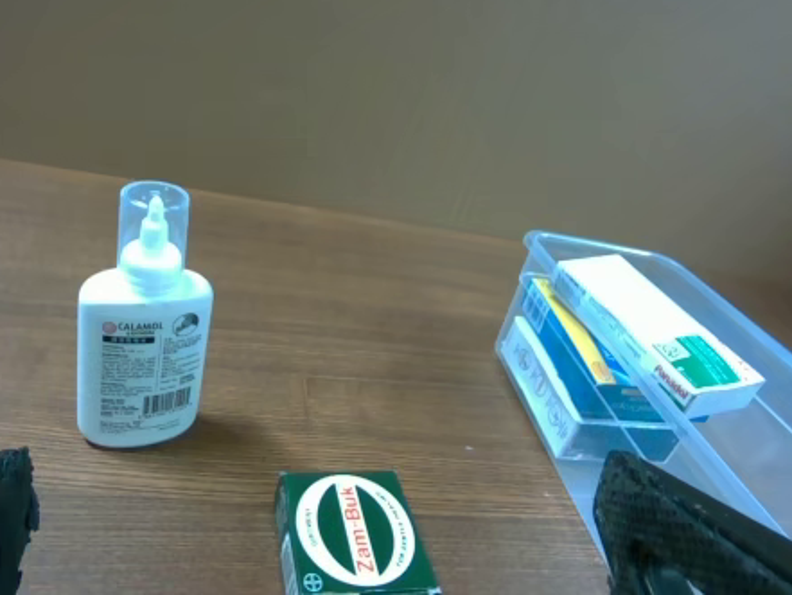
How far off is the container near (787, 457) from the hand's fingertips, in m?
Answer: 0.384
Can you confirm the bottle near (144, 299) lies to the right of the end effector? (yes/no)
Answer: No.
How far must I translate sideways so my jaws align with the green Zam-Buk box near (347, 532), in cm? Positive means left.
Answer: -1.4
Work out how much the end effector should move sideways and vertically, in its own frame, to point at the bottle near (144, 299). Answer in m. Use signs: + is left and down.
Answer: [0.078, 0.054]
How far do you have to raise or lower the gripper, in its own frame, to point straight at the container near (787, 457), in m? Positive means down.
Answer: 0.179
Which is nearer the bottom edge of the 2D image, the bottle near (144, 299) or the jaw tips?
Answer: The jaw tips.
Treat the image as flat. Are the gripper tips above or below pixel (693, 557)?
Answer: Above.
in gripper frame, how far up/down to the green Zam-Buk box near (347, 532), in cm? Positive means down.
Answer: 14.8
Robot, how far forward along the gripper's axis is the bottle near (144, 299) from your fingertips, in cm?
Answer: 15.9
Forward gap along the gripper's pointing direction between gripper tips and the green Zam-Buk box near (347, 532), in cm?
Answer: 11.3
